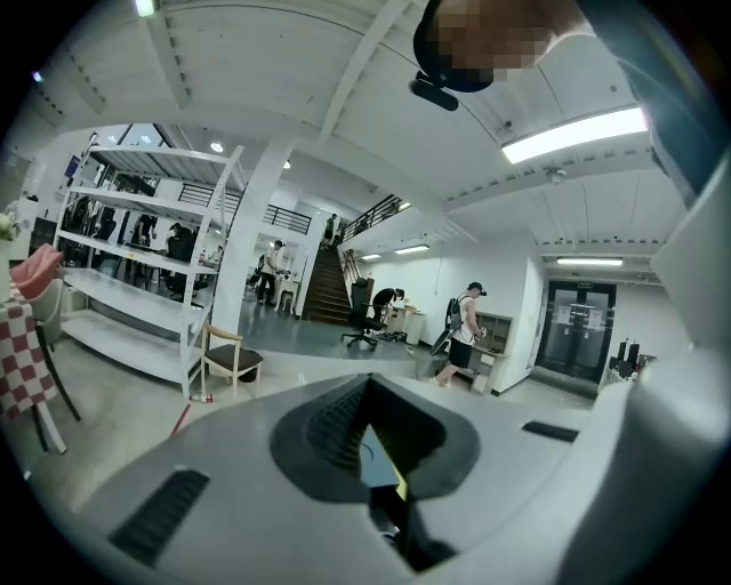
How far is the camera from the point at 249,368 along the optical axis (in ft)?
3.488

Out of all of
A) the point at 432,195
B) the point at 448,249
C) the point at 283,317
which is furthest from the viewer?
the point at 448,249

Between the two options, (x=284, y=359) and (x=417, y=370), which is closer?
(x=284, y=359)

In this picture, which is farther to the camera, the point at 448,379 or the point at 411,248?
the point at 411,248

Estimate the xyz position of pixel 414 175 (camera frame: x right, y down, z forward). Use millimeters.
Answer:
(645, -1539, 2005)

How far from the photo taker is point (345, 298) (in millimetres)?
4226

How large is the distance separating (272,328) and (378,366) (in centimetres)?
161.3

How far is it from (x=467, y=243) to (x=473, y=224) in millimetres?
576

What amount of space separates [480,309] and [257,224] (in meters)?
3.488

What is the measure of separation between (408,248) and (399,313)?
160.8cm

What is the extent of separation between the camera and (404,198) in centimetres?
218.8

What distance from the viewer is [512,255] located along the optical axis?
2.368 m

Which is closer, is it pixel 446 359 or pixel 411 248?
pixel 446 359

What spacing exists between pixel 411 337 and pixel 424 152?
3.291 metres

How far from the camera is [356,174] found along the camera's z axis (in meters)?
1.894

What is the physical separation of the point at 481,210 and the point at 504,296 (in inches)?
56.71

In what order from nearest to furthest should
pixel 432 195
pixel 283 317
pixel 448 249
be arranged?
1. pixel 432 195
2. pixel 283 317
3. pixel 448 249

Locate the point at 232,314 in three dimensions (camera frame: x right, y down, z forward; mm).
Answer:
(-1296, 241, 1416)

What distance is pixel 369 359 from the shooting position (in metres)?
2.169

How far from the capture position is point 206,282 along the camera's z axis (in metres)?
2.085

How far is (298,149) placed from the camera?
158.3 centimetres

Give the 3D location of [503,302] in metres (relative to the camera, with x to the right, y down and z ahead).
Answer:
(2.264, 0.201, 2.391)

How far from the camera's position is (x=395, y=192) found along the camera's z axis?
2.106 meters
